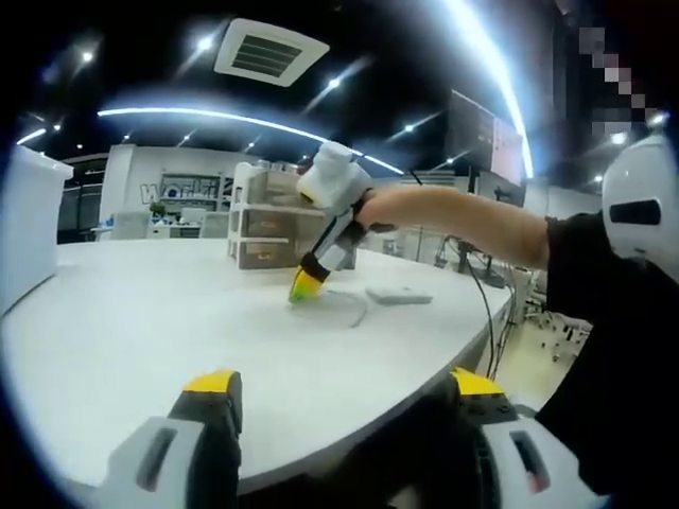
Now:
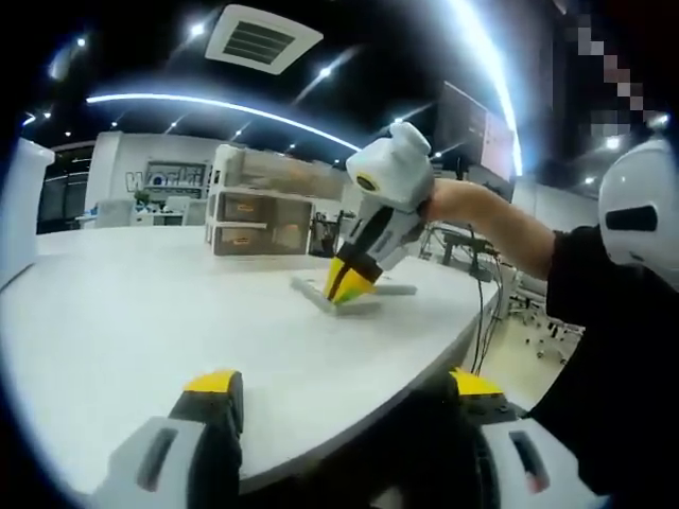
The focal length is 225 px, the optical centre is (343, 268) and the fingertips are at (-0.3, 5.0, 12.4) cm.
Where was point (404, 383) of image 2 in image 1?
[415, 388]
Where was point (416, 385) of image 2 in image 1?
[427, 390]
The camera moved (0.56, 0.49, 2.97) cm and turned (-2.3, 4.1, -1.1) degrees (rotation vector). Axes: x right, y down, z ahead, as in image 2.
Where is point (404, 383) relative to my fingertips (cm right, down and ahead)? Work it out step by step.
Match in image 1: (415, 388)
Lens distortion: too large to triangulate
Estimated depth ≈ 15.0 cm
Right of the camera ≈ 4.6 cm
Down from the camera ≈ 8.7 cm
Offset = (right, down, depth) − fingertips = (4.6, 8.7, 15.0) − (-0.3, 5.0, 12.4) = (4.9, 3.7, 2.6) cm
Is that point where the fingertips would close? no
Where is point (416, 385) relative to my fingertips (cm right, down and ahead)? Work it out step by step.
Match in image 1: (427, 390)
Lens distortion: too large to triangulate
Estimated depth ≈ 16.2 cm
Right of the camera ≈ 6.0 cm
Down from the camera ≈ 9.7 cm
Offset = (right, down, depth) − fingertips = (6.0, 9.7, 16.2) − (-0.3, 5.0, 12.4) = (6.3, 4.7, 3.8) cm
Is that point where the fingertips would close? no
